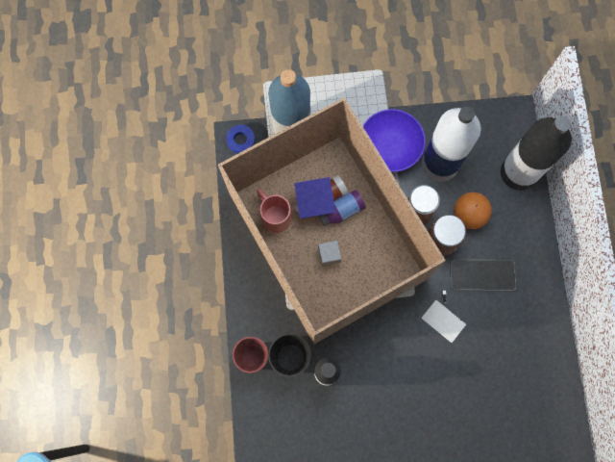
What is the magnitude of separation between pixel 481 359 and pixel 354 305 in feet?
1.006

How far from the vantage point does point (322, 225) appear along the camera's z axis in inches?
66.84

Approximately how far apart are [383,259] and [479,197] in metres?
0.255

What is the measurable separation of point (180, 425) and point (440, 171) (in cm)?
128.0

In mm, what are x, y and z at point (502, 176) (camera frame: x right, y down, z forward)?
(456, -127, 1719)

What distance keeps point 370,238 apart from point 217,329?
37.12 inches

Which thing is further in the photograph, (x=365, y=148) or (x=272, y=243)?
(x=272, y=243)

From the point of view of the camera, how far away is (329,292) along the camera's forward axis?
1663 mm

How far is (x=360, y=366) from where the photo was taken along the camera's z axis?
1628 millimetres

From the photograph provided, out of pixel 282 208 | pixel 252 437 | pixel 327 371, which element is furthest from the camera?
pixel 282 208

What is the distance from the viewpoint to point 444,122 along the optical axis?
149.0cm

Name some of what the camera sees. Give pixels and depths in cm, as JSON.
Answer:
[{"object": "bowl", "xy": [396, 138], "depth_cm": 174.4}, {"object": "can", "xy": [424, 201], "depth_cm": 158.6}]

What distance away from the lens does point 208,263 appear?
251.1 centimetres

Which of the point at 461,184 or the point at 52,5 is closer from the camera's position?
the point at 461,184

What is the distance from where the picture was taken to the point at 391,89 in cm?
265.2

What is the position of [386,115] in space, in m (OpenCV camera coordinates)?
(0.186, -0.272, 1.722)

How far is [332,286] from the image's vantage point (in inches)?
65.57

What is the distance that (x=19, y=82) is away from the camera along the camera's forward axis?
2.668 m
